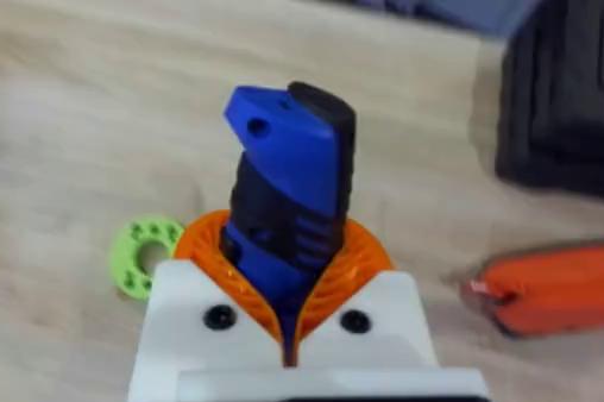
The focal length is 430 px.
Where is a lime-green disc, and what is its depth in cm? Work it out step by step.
Pixel: (152, 230)
Edge pixels: (120, 288), (159, 218)
Size in the image = √((159 - 120)² + (288 - 218)²) = 80 px
True size ≈ 8.4 cm
Distance = focal length × true size / size in the image = 430 × 8.4 / 80 = 45.1 cm
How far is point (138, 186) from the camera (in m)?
0.505
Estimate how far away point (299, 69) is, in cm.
54.6
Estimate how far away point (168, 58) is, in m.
0.549
